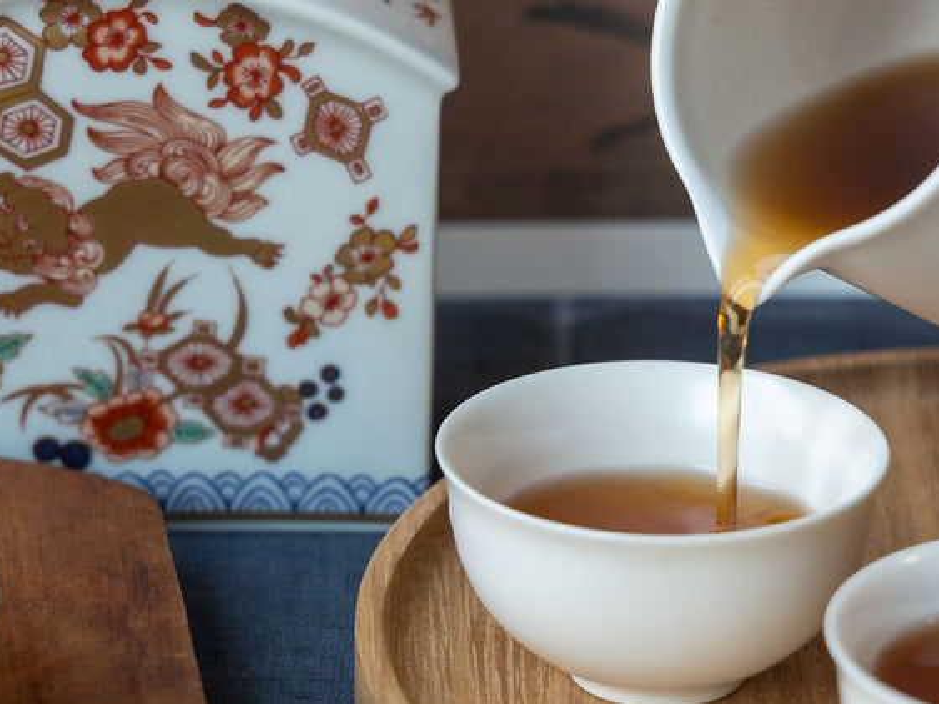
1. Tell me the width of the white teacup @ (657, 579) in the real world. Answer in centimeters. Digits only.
6.4
